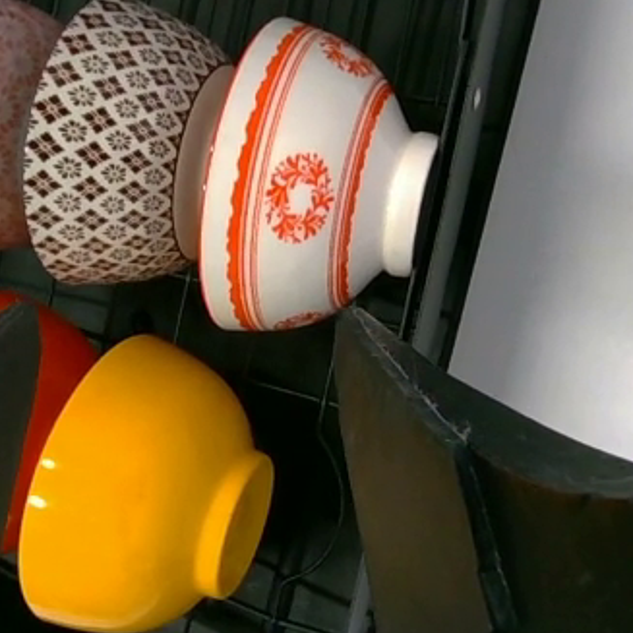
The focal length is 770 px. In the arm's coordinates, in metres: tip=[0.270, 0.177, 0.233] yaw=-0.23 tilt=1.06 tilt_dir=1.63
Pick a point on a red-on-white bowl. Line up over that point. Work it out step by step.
Red-on-white bowl: pixel (316, 169)
Going straight down, the gripper lands at: (422, 320)
Gap right in the image ≈ -0.001 m
Gap up in the image ≈ 0.046 m
Image right, in the arm's axes = (cos(yaw), sin(yaw)) = (cos(-0.23), sin(-0.23)) = (0.974, -0.228)
Image up, in the arm's axes = (-sin(yaw), cos(yaw)) = (0.228, 0.974)
Move = gap right * image right + gap up * image up = -0.001 * (0.974, -0.228) + 0.046 * (0.228, 0.974) = (0.010, 0.045) m
Target = tip + move = (0.270, 0.177) + (0.010, 0.045) = (0.280, 0.222) m
Distance to move = sqrt(0.010^2 + 0.045^2) = 0.046 m
Lined up to begin with (within 0.02 m)? 0.046 >= 0.02, so no
